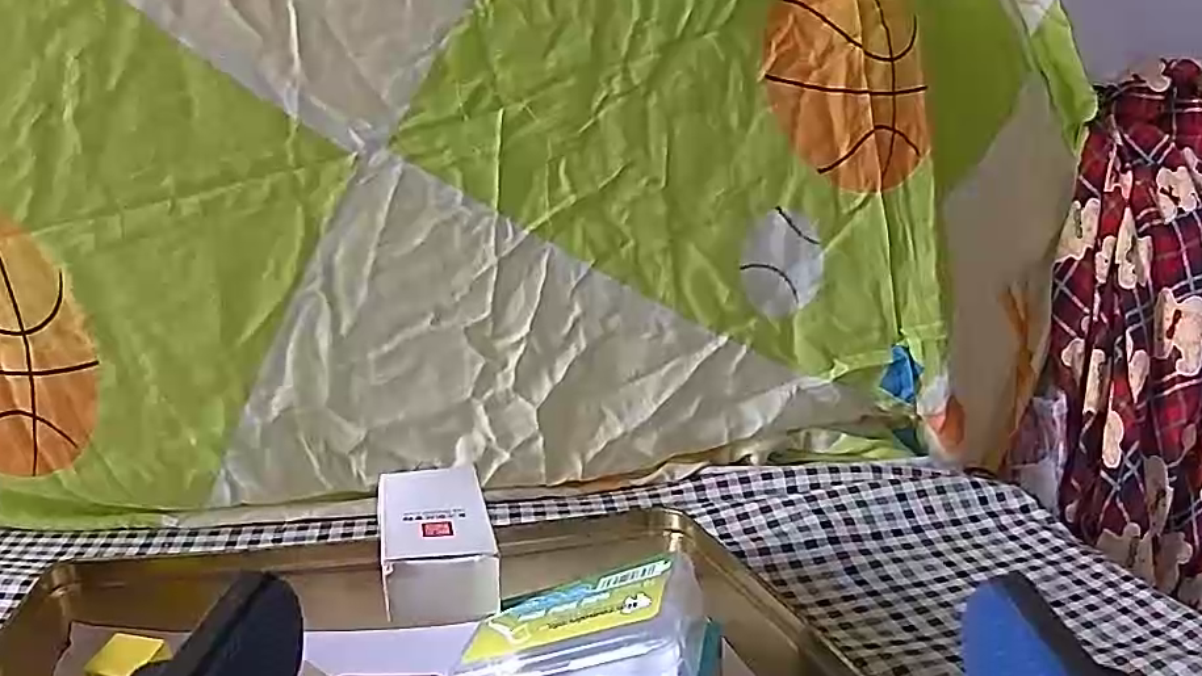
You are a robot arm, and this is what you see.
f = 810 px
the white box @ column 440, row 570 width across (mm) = 40
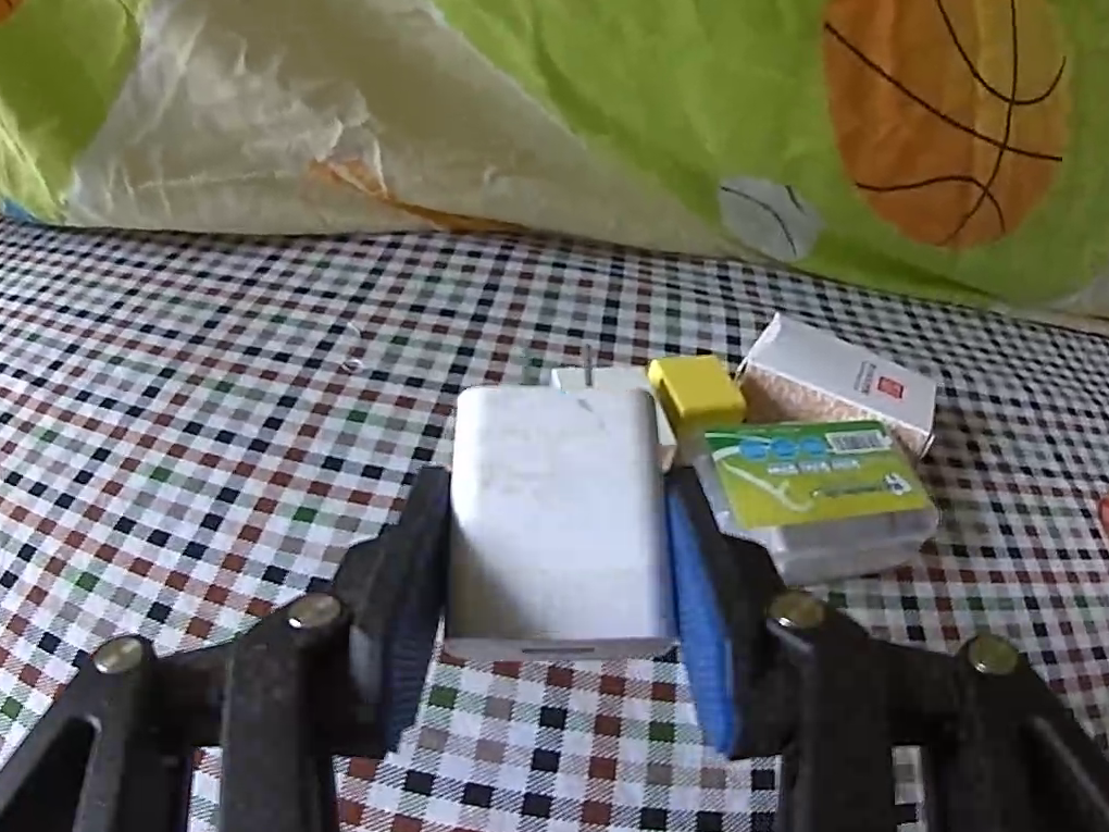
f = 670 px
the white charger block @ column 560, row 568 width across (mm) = 35
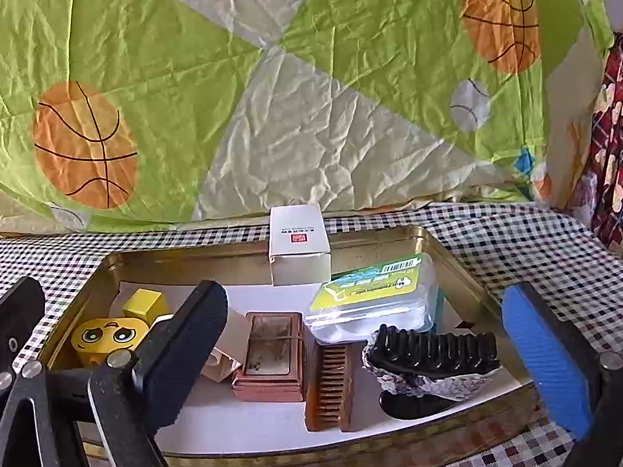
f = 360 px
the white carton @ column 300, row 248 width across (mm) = 41
